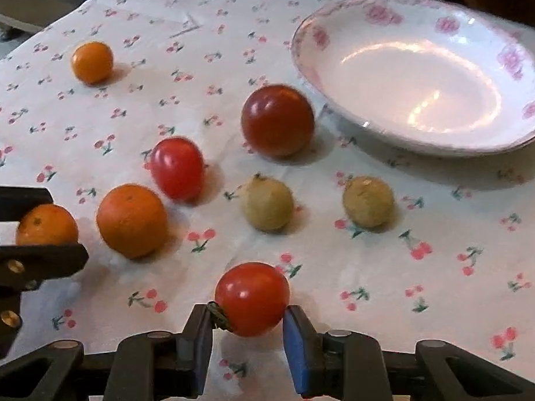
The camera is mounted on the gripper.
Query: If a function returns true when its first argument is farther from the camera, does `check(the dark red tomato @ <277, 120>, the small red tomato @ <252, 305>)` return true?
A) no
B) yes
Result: B
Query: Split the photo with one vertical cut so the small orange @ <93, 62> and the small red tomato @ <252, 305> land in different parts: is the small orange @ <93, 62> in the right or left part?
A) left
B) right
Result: A
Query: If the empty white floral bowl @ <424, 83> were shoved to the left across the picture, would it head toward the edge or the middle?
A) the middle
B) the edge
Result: A
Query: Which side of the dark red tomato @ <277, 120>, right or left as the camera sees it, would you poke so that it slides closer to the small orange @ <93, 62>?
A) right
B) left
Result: A
